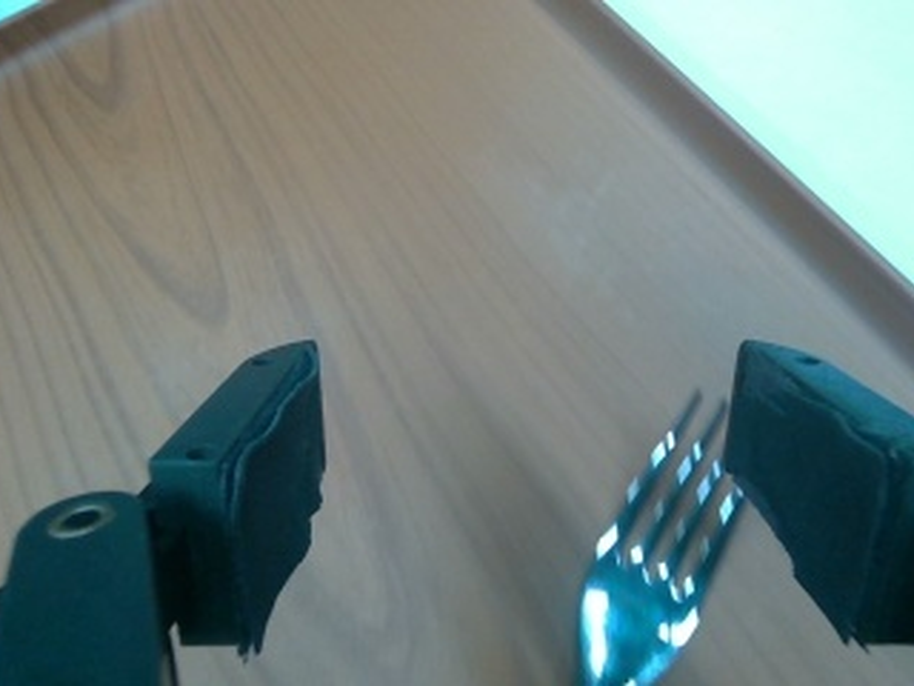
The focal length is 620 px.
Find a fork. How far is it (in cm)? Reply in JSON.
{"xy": [658, 558], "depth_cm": 14.3}
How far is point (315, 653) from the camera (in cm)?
14.3
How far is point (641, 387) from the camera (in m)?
0.158
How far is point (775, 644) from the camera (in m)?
0.133
